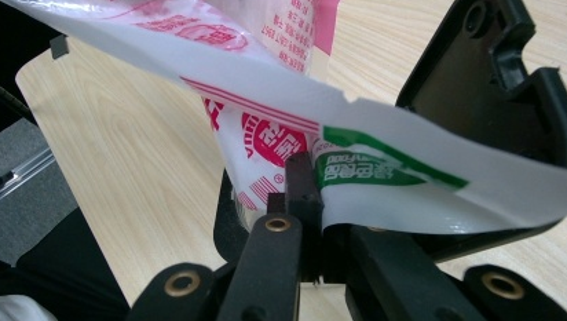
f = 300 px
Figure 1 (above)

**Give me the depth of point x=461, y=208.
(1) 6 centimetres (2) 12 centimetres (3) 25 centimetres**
(1) 6 centimetres

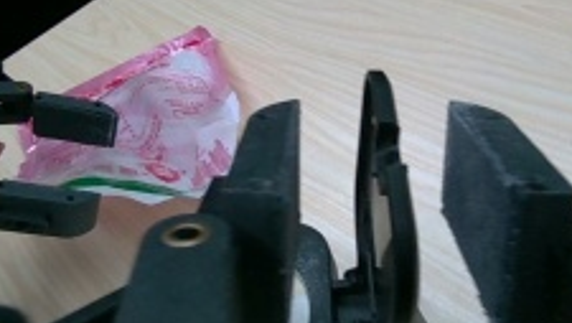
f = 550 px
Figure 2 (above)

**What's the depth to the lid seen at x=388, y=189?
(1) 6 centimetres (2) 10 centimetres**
(2) 10 centimetres

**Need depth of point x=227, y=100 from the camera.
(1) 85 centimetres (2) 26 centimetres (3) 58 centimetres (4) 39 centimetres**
(4) 39 centimetres

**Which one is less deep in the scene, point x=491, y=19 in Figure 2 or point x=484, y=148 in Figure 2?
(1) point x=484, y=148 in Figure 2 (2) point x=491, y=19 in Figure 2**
(1) point x=484, y=148 in Figure 2

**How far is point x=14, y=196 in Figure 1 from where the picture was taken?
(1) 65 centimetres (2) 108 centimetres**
(2) 108 centimetres

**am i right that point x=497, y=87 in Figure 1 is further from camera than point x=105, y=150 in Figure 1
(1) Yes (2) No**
(2) No

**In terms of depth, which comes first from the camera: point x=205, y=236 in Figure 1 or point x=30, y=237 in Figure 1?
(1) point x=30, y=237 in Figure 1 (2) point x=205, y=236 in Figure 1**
(2) point x=205, y=236 in Figure 1

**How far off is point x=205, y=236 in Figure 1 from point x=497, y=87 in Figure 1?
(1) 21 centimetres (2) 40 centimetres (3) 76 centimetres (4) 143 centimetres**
(1) 21 centimetres

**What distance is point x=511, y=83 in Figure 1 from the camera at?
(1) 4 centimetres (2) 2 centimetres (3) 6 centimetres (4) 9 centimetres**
(3) 6 centimetres

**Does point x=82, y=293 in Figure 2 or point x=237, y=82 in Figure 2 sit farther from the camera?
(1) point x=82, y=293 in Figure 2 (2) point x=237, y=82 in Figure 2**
(2) point x=237, y=82 in Figure 2

